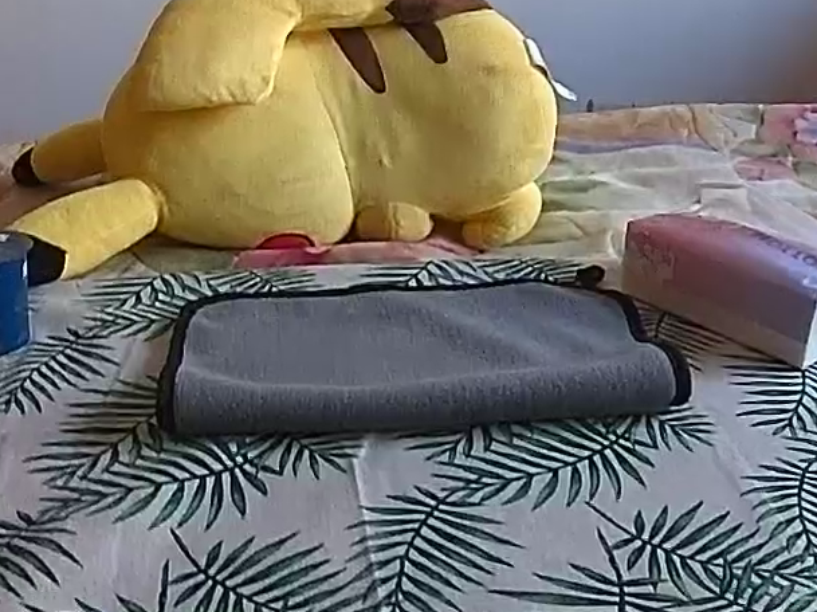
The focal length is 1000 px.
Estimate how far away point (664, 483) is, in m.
0.504
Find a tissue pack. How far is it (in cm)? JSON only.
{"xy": [749, 282], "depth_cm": 63.1}
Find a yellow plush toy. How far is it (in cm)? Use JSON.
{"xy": [328, 117], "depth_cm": 79.8}
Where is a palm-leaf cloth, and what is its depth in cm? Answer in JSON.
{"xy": [400, 577], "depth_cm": 43.2}
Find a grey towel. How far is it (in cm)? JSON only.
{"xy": [420, 361], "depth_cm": 58.8}
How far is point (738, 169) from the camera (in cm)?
104.9
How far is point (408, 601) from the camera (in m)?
0.418
